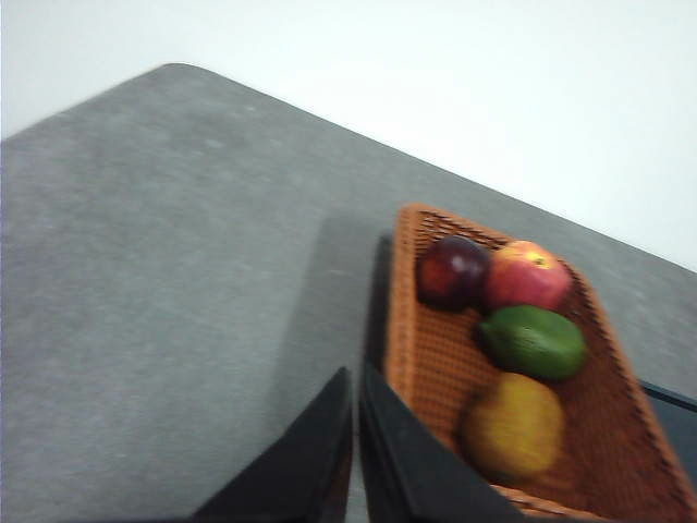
**Question:** Which direction should the gripper move sideways to line up with the red apple?
[a] left
[b] right
**Answer:** b

**Question:** Toward the red apple, does the golden oval fruit need to move up or down in the image?
[a] up
[b] down
**Answer:** a

**Question:** Are the gripper's fingertips right or left of the golden oval fruit from this viewpoint?
[a] right
[b] left
**Answer:** b

**Question:** If the gripper moves 0.23 metres straight forward, do its fingertips undershoot the position level with the golden oval fruit?
[a] No
[b] Yes
**Answer:** a

